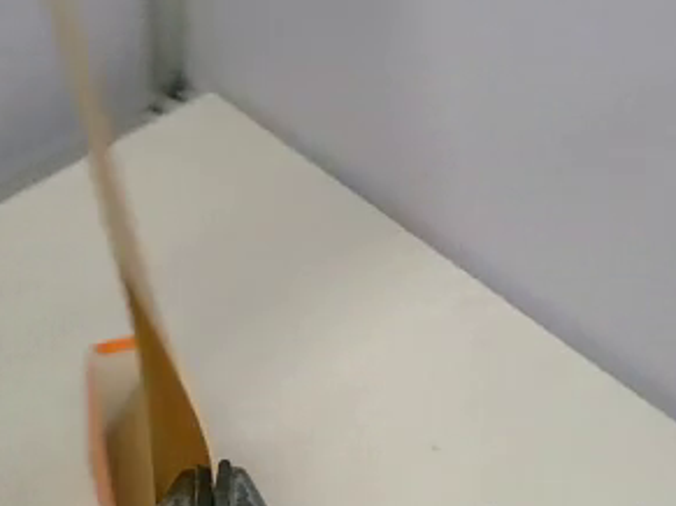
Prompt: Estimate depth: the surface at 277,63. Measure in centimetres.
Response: 87.5 centimetres

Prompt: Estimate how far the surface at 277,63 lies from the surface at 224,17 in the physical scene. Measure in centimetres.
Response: 7.5 centimetres

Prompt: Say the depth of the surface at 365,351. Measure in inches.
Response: 29.3 inches

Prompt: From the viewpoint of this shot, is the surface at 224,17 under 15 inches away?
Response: No

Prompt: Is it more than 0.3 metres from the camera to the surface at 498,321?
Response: Yes

